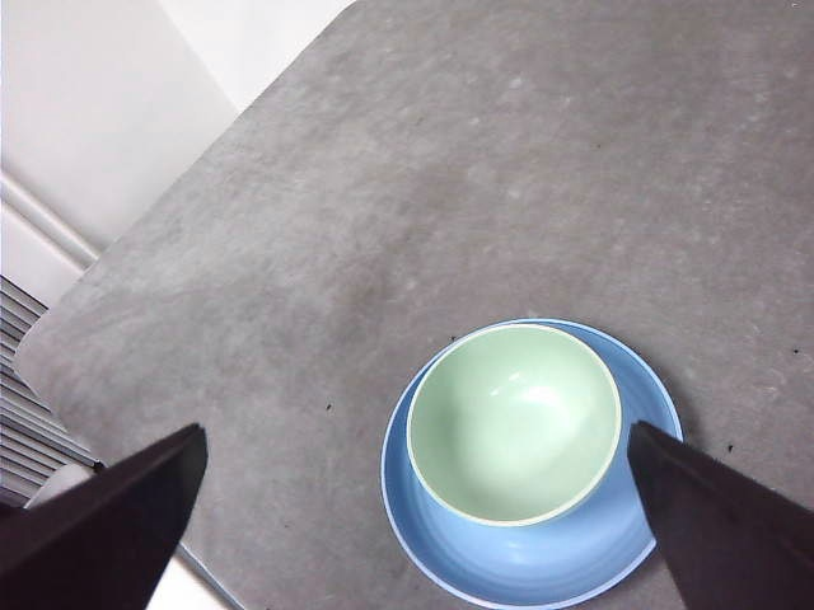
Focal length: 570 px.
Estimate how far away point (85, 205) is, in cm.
131.7
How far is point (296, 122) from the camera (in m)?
0.792
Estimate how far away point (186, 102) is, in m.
1.341
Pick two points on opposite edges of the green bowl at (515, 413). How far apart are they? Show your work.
Actual size ≈ 13.4 cm
Opposite edges: (407, 425), (620, 425)
Apparent size = 620 - 407 = 213 px
